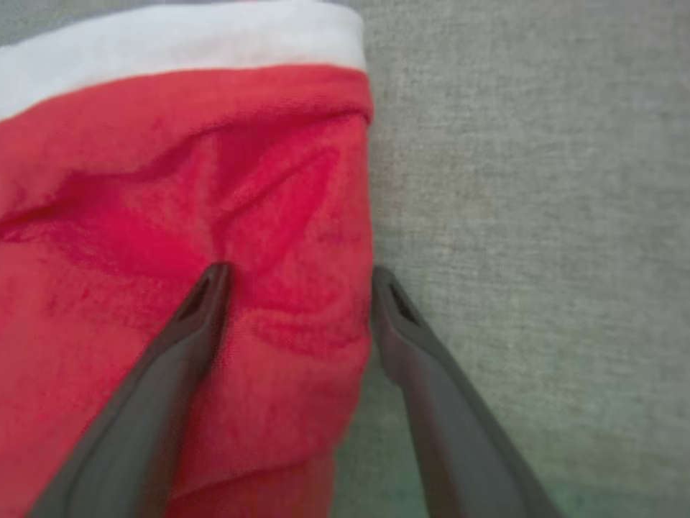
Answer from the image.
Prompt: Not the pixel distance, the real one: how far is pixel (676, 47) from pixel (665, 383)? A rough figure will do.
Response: 8 centimetres

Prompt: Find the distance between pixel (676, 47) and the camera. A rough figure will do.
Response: 9 centimetres

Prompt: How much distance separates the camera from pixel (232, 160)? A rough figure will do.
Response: 10 centimetres

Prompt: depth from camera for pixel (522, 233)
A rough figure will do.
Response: 9 centimetres

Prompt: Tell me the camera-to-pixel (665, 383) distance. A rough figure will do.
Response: 9 centimetres

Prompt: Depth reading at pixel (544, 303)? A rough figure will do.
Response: 9 centimetres

